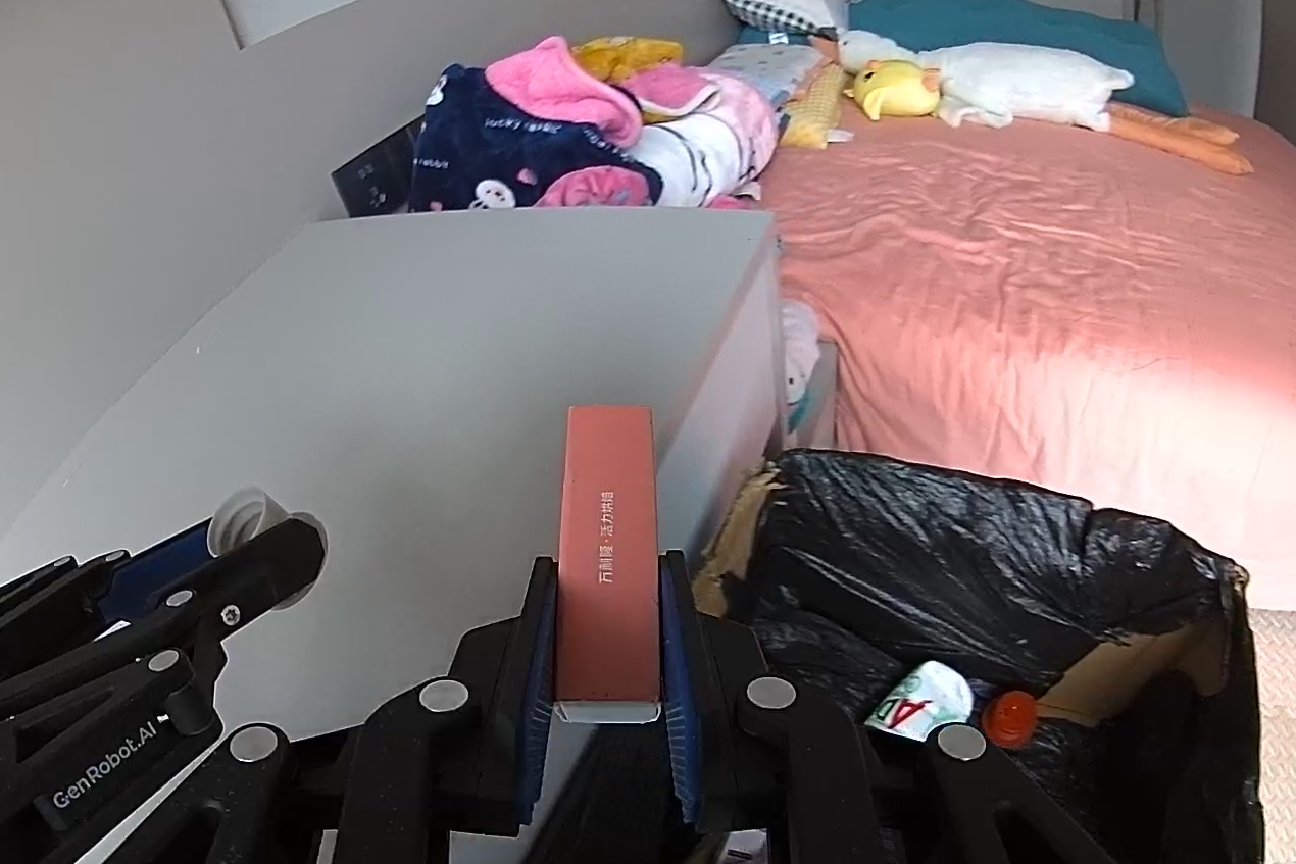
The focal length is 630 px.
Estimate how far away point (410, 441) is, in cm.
30.7
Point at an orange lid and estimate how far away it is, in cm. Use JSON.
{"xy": [1014, 712], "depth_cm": 35.2}
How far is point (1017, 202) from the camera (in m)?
0.860
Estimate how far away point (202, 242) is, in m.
0.499
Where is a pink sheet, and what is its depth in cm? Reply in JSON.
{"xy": [1105, 320], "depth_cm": 63.3}
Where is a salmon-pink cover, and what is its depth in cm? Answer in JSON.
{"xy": [606, 675], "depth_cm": 10.1}
